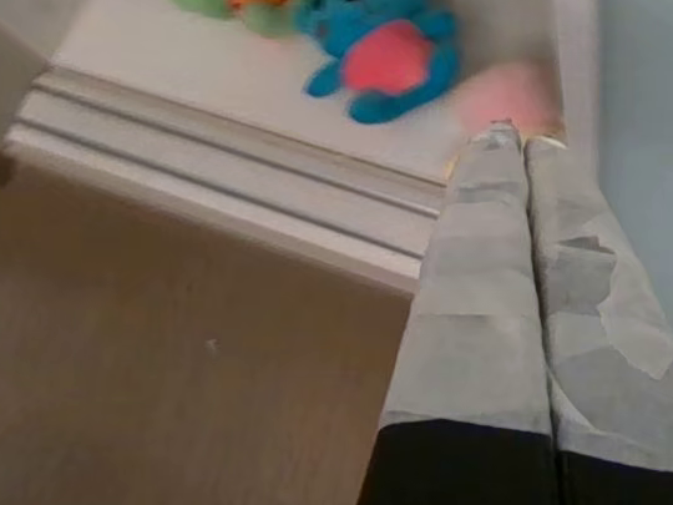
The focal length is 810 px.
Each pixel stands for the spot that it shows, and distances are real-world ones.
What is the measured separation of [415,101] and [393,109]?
0.024 m

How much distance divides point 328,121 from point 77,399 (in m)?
0.410

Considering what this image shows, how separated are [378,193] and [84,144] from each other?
0.346 meters

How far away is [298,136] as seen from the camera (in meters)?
0.836

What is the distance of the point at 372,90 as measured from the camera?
0.752m

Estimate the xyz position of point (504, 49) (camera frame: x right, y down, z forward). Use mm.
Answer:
(171, -207, 789)

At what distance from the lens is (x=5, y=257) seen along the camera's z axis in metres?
0.995

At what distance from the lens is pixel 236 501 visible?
0.842m

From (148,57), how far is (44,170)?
0.211 meters

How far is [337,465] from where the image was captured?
823mm

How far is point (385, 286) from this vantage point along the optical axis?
0.856 metres

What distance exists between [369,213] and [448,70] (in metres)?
0.162

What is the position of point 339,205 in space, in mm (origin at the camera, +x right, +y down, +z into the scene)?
(6, -48, 810)

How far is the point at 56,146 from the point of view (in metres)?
0.930

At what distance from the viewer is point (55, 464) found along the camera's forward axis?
35.70 inches

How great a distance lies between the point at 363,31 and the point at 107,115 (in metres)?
0.327

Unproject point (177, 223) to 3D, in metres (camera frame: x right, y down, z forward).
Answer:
(-0.178, -0.034, 0.945)

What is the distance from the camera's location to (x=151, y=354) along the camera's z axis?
910 mm
